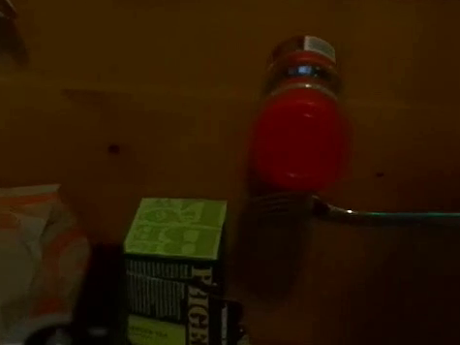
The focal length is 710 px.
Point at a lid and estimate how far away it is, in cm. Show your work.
Location: (298, 148)
Endpoints: (299, 87), (299, 190)
Apparent span = 190 - 87 = 103 px
Real span ≈ 5.6 cm
Distance from the camera = focal length × real span / apparent span = 710 × 5.6 / 103 = 38.6 cm
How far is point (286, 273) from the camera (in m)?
0.591
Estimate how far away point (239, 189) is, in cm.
56.1
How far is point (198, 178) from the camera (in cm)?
56.4
